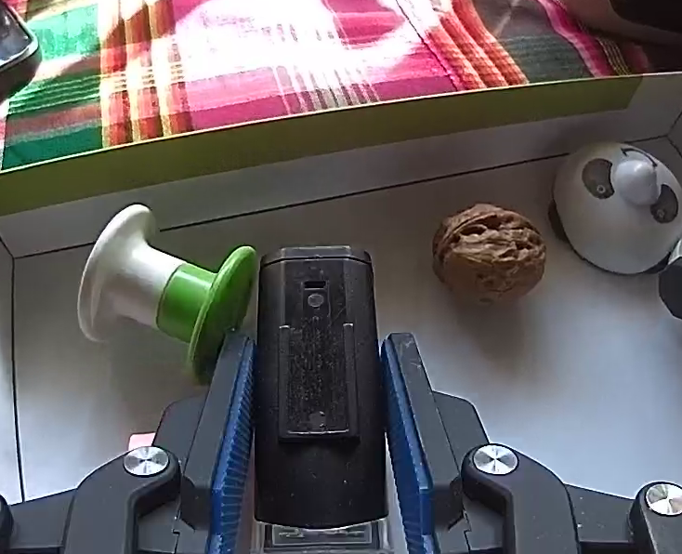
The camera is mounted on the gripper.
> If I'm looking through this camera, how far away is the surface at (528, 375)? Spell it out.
fourteen centimetres
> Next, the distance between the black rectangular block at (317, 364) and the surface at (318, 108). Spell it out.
ten centimetres
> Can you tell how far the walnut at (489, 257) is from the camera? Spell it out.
thirteen centimetres
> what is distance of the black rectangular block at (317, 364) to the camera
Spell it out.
eleven centimetres
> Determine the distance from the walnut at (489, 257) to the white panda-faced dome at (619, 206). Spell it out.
five centimetres
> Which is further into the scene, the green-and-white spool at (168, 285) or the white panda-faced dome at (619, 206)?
the white panda-faced dome
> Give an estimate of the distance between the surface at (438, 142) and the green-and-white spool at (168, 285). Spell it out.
nine centimetres
